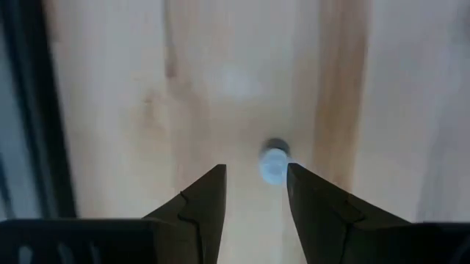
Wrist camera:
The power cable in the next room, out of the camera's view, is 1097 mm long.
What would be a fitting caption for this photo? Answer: A dark two-fingered gripper hovers over a small, blurry object with a pale round top.
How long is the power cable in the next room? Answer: The power cable in the next room is 1097 mm long.
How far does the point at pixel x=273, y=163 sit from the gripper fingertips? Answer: I estimate 22 mm.
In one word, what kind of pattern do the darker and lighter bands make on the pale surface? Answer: Stripes
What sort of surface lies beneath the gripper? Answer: It is a pale surface with brownish bands that looks like wood.
